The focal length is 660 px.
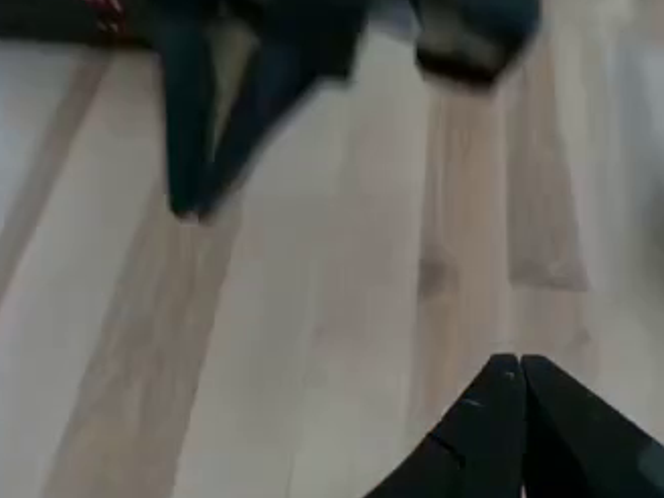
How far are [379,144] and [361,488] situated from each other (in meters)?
0.180

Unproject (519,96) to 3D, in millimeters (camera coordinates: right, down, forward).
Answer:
(109, -89, 374)

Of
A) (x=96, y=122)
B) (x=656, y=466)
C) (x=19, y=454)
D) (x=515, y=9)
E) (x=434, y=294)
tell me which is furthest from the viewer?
(x=96, y=122)

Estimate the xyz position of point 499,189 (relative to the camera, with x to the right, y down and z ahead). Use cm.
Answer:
(8.8, -3.1, 33.8)

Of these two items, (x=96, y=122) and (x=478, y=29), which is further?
(x=96, y=122)

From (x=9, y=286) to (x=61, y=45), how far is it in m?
0.155

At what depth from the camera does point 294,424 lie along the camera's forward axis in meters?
0.275

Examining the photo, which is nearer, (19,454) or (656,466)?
(656,466)

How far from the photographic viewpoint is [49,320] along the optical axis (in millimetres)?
306

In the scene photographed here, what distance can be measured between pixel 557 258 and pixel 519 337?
0.049 m

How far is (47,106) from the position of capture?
14.81 inches

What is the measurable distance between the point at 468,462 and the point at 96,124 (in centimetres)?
34.0

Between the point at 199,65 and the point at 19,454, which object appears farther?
the point at 19,454

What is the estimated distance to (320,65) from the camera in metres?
0.220

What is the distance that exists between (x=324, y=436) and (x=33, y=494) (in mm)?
107

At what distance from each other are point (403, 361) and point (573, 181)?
0.140 metres

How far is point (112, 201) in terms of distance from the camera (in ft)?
1.117

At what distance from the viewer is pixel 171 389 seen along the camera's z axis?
0.285 metres

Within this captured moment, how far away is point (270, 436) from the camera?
10.73 inches

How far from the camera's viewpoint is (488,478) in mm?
63

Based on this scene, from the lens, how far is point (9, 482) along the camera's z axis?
269 mm

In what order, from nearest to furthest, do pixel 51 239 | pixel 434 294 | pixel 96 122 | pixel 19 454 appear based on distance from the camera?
pixel 19 454 < pixel 434 294 < pixel 51 239 < pixel 96 122

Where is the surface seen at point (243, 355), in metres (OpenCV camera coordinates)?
(-0.036, 0.046, 0.293)
